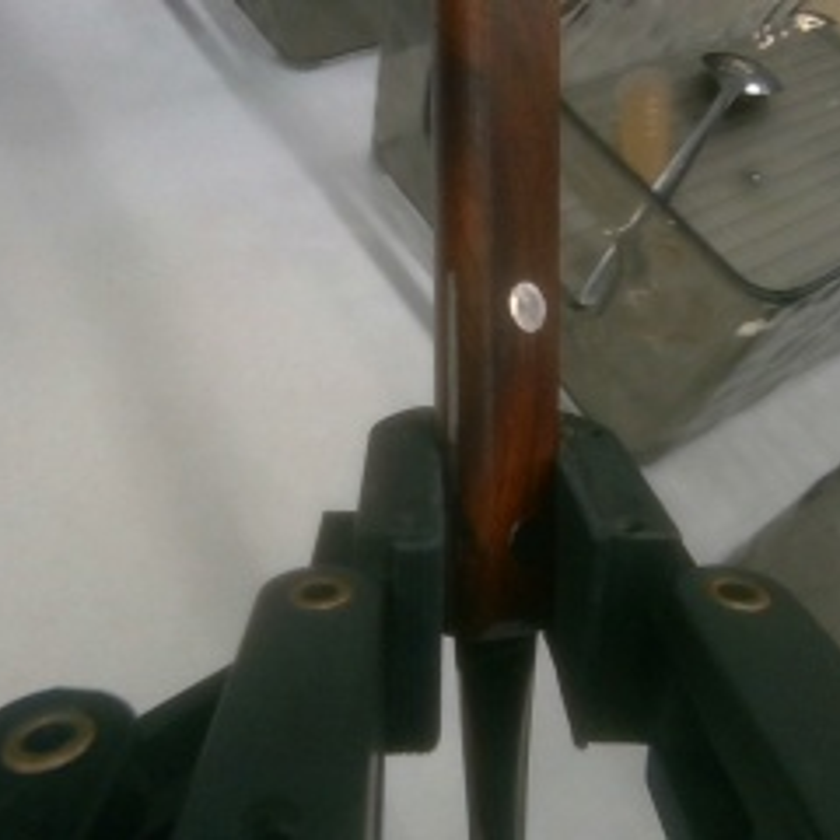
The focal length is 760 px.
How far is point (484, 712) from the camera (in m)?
0.08
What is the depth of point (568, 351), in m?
0.22
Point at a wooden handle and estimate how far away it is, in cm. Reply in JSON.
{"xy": [509, 260], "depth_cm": 7.9}
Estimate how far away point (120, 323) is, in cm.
22.1
